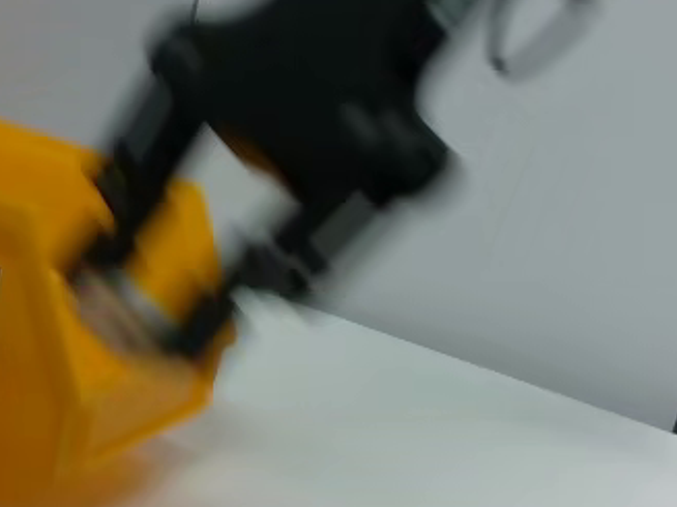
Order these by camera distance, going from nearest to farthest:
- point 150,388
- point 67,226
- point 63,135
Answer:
point 150,388, point 67,226, point 63,135

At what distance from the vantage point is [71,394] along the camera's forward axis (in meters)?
0.437

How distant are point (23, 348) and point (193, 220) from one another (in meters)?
0.134

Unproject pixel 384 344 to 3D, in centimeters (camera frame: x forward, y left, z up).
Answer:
(85.8, -3.0, -6.1)

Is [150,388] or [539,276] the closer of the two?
[150,388]

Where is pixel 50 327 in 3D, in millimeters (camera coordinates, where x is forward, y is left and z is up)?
(437, 101, -26)

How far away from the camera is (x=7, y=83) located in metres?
0.727

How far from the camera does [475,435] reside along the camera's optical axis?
0.720 meters

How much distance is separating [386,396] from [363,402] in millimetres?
25

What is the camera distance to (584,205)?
0.889 metres

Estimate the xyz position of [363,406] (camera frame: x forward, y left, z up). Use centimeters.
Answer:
(71.7, -1.4, -8.6)

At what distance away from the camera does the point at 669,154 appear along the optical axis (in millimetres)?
872

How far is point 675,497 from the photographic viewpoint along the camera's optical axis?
711 millimetres

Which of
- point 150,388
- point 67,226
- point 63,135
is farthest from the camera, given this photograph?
point 63,135

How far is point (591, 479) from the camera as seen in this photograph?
702 millimetres

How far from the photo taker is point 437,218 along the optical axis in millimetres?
911

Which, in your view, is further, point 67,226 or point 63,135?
point 63,135

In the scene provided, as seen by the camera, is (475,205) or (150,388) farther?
(475,205)

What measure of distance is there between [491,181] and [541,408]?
0.569 ft

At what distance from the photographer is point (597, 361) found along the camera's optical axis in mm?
902

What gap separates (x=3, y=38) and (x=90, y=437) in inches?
13.06

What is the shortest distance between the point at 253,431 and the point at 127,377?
0.566 feet
